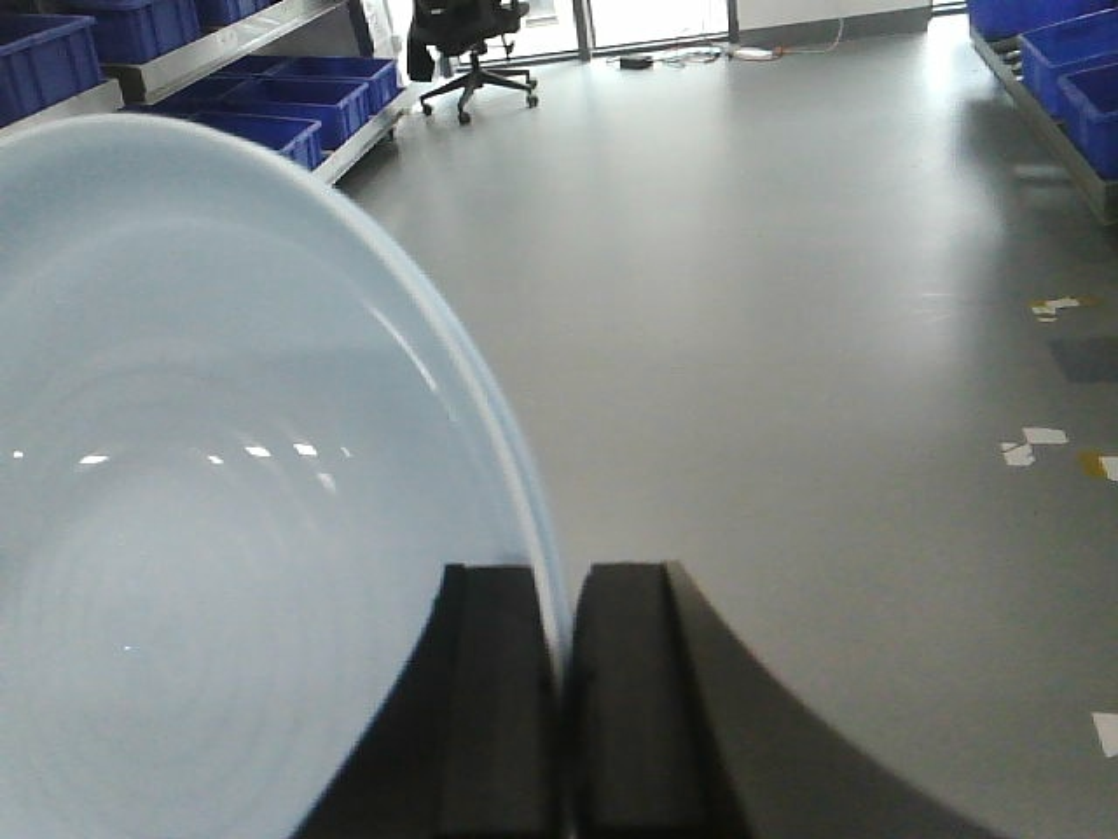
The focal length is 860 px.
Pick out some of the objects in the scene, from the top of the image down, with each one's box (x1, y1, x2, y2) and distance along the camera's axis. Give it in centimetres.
- metal shelf rack: [105, 0, 351, 105], 242.0 cm
- blue plastic bin: [1020, 9, 1118, 119], 265.2 cm
- blue plastic bin: [0, 14, 103, 126], 212.0 cm
- blue plastic bin: [269, 56, 400, 117], 378.9 cm
- blue plastic bin: [1059, 65, 1118, 180], 223.5 cm
- blue plastic bin: [225, 79, 369, 150], 334.5 cm

